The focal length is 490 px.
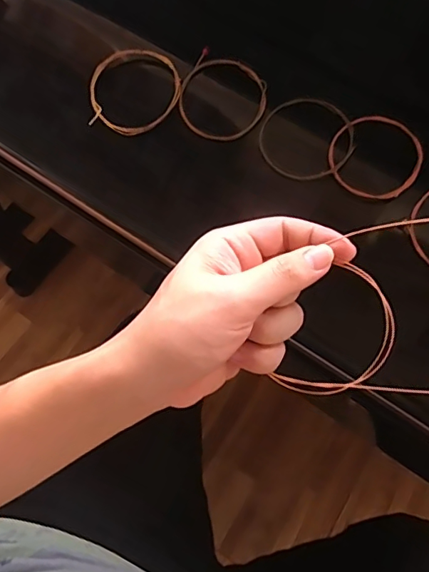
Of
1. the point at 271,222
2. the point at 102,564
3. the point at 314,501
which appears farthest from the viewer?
the point at 314,501

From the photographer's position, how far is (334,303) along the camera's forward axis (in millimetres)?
815

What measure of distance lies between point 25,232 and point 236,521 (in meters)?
0.807

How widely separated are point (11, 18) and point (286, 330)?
1.617 meters

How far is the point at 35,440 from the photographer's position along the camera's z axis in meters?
0.264

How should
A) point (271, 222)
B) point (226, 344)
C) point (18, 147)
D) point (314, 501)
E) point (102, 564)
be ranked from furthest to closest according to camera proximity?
1. point (18, 147)
2. point (314, 501)
3. point (102, 564)
4. point (271, 222)
5. point (226, 344)

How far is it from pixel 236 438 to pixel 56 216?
2.177 ft

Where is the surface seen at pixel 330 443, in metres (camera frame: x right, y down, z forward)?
(0.241, 0.328, 1.038)

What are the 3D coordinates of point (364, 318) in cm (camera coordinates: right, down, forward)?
(24.2, 5.2, 80.1)

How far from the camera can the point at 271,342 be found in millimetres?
263

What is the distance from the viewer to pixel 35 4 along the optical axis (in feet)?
4.833

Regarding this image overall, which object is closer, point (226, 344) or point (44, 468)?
point (226, 344)

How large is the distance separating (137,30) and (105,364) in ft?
1.495

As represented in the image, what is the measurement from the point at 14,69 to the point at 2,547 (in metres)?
1.631

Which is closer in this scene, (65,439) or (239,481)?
(65,439)

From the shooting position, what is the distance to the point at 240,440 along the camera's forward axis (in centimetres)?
104.4

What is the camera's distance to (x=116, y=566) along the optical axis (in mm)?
411

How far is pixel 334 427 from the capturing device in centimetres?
104.8

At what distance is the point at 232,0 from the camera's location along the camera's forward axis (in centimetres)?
59.0

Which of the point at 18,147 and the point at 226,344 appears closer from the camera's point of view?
the point at 226,344

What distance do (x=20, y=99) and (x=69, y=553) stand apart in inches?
64.68

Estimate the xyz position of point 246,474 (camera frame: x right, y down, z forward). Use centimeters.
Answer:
(6.6, 38.6, 102.2)

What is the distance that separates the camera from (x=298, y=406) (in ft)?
3.494
